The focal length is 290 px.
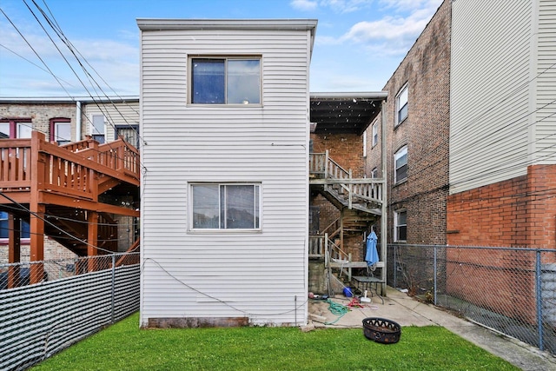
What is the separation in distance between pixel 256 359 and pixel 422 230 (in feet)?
27.0

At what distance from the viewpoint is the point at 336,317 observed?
6812mm

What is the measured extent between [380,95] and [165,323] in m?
8.22

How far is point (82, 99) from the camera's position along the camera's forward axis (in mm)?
11219

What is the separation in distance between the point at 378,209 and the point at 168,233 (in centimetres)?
648

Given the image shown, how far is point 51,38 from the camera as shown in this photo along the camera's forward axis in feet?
15.6

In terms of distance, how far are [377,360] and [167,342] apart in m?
3.69

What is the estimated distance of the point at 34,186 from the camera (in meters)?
6.00

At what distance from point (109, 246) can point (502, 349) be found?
1094 cm

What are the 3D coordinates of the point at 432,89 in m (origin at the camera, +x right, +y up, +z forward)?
(5.43, 3.36, 10.33)

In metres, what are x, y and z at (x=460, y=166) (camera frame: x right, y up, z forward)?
(5.35, 0.56, 8.63)

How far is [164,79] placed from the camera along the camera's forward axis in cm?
643

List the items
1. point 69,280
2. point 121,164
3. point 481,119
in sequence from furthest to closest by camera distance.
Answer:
point 121,164 → point 481,119 → point 69,280

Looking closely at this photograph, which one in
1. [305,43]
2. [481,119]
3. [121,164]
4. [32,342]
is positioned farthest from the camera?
[121,164]

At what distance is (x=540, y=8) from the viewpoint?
20.2 ft

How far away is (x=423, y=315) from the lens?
23.0 feet

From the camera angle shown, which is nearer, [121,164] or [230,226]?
[230,226]

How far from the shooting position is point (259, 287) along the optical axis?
6.27m

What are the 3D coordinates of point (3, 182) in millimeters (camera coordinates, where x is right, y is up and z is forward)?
(-5658, 54, 6059)

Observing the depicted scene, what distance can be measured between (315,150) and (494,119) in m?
7.41

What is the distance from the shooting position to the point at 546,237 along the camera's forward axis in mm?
6039

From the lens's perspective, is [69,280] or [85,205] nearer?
[69,280]

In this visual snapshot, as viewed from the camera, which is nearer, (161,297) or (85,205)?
(161,297)
